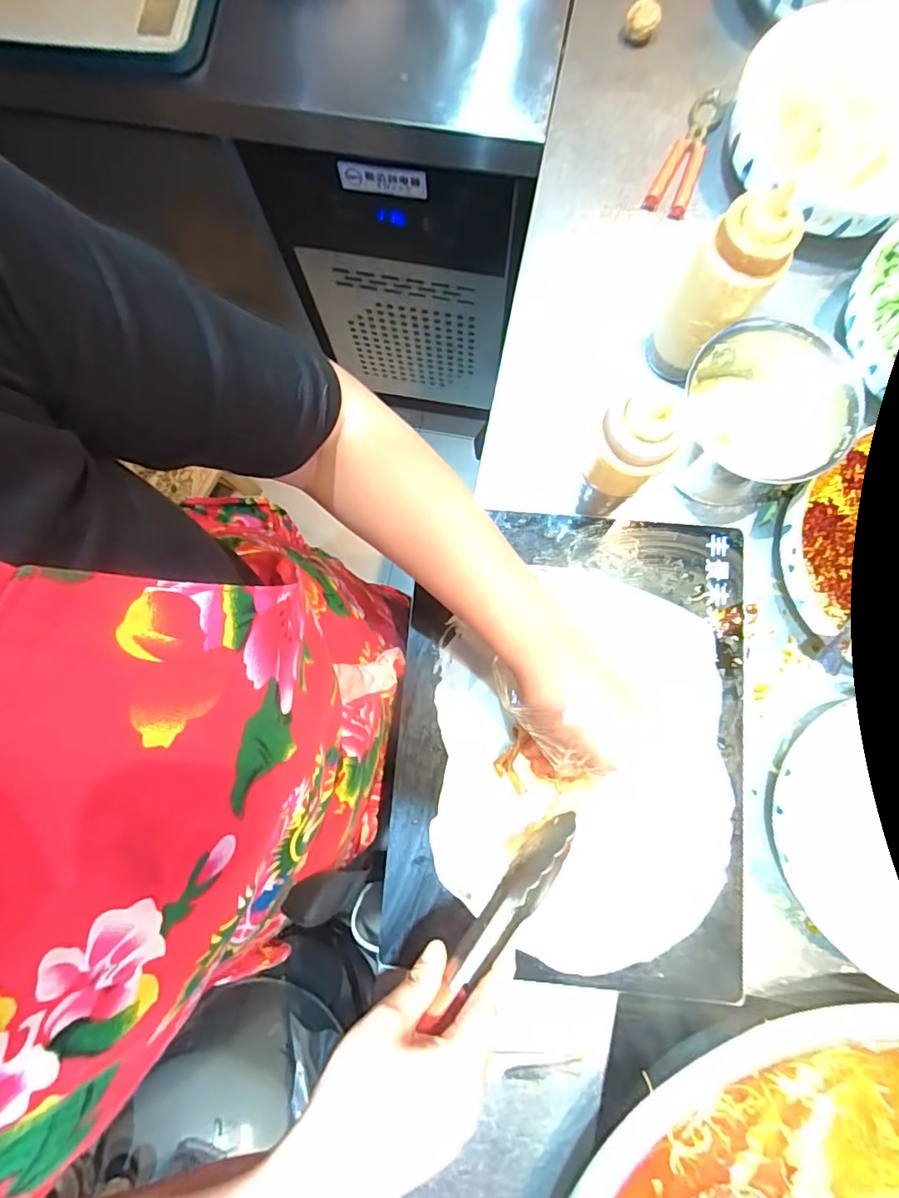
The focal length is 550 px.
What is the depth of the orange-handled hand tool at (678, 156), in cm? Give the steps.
Edge pixels: (716, 89), (654, 213)
True size parallel to the image plane ≈ 15.1 cm
Size in pixels = √((716 − 654)² + (213 − 89)²) = 139 px
Depth = focal length × true size ÷ size in pixels = 550 × 15.1 ÷ 139 = 59.7 cm
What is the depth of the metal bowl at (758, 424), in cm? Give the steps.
Edge pixels: (685, 414), (865, 412)
True size parallel to the image plane ≈ 16.1 cm
Size in pixels = √((865 − 685)² + (414 − 412)²) = 180 px
Depth = focal length × true size ÷ size in pixels = 550 × 16.1 ÷ 180 = 49.2 cm
